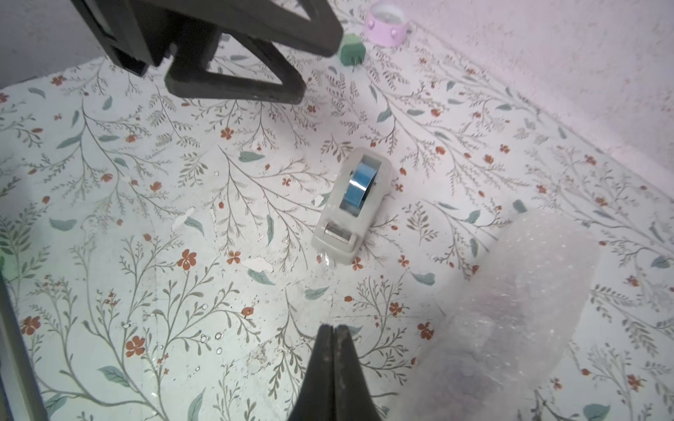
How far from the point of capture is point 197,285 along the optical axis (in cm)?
23.6

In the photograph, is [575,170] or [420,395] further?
[575,170]

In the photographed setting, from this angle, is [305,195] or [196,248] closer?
[196,248]

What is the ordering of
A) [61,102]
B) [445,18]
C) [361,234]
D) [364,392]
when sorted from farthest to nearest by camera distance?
1. [445,18]
2. [61,102]
3. [361,234]
4. [364,392]

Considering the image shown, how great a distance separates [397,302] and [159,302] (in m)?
0.24

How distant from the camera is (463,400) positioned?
0.580ft

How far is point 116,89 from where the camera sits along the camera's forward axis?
33.7 cm

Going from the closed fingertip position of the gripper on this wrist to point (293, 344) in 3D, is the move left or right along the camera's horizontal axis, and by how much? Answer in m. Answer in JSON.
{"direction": "left", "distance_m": 0.039}

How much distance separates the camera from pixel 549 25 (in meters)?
0.39

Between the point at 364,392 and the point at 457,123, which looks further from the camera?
the point at 457,123

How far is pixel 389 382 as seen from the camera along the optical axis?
0.22 m

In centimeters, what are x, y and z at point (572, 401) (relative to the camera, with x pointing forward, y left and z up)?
(22.7, -22.9, -17.6)

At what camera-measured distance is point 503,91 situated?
1.417ft

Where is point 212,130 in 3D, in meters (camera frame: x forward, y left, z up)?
(0.323, 0.167, 0.097)

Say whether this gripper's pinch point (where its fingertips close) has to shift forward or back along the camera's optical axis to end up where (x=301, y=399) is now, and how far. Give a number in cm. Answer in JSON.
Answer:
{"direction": "back", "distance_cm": 3.4}

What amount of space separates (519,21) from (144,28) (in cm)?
56.9

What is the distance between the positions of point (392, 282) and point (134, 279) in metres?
0.26

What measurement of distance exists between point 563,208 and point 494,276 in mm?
201

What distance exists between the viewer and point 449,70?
442 millimetres

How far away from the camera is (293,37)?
9.9 cm

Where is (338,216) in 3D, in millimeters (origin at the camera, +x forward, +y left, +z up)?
(251, -4, -10)

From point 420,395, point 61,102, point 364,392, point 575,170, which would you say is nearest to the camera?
point 364,392

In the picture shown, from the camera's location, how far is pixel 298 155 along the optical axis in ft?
1.05

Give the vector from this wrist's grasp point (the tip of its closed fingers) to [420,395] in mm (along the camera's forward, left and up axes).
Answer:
(92, -68, -90)

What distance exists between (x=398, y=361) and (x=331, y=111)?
1.029 ft

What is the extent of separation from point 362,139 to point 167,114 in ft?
0.90

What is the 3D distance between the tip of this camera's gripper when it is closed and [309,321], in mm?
151
